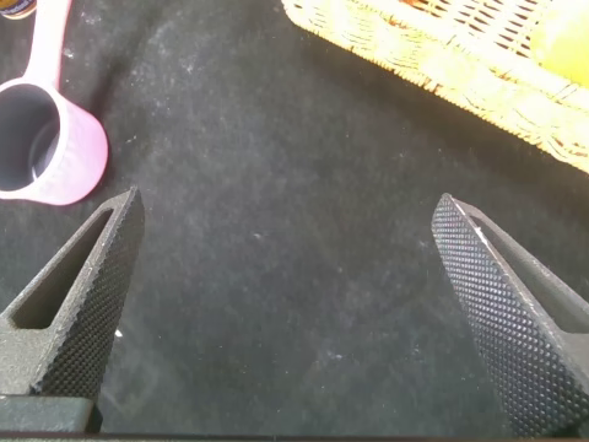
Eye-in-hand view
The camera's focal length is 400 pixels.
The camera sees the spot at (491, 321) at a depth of 10 cm.
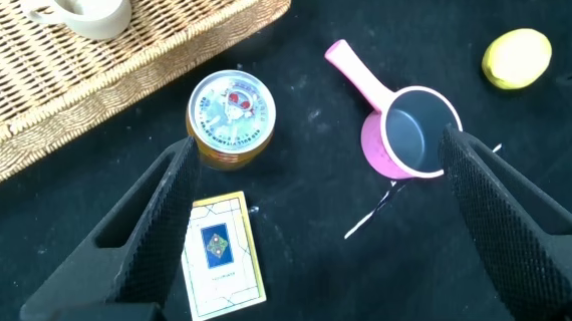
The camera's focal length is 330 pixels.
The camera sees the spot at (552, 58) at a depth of 43 cm.
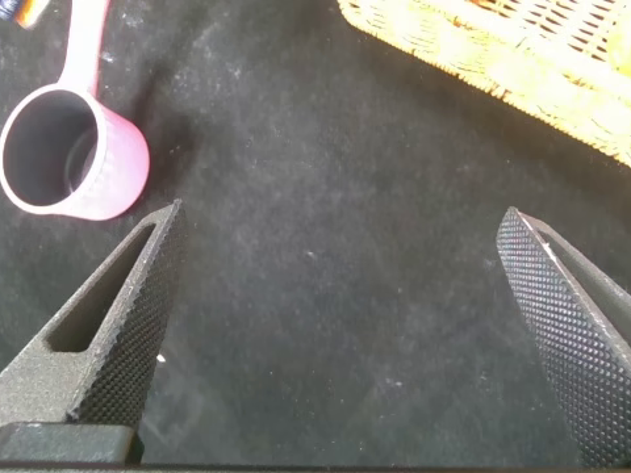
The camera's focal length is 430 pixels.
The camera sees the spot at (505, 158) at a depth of 25 cm.
